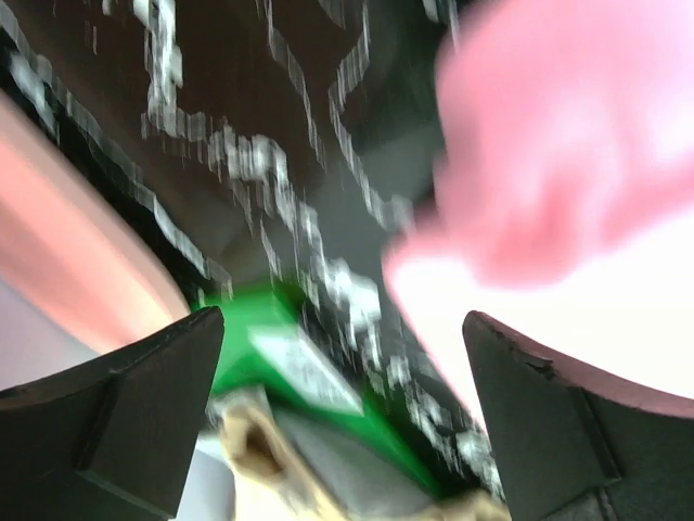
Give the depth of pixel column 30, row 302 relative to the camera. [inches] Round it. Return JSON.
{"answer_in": 13}
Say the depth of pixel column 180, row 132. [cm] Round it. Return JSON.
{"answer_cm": 19}
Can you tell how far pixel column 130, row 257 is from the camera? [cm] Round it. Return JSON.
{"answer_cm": 24}
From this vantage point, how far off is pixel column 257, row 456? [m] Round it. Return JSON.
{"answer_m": 0.29}
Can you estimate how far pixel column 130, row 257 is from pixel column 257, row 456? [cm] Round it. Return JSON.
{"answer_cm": 16}
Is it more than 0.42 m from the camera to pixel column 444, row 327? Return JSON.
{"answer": false}
